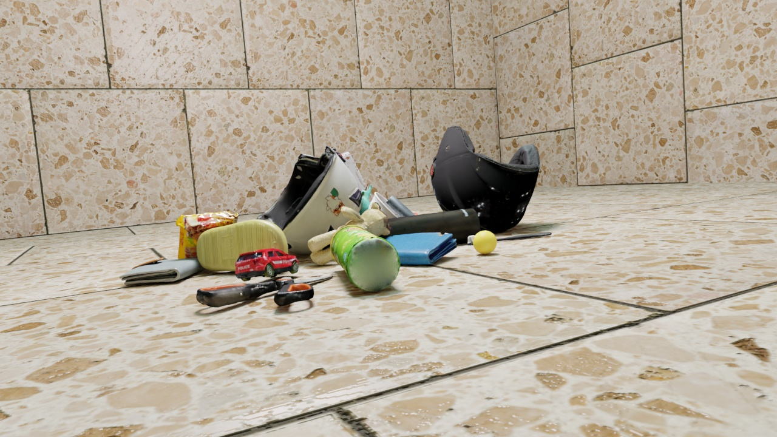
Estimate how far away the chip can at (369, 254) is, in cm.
80.5
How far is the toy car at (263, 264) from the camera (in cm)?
84.0
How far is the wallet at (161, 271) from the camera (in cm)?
96.5
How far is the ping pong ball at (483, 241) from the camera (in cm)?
94.7
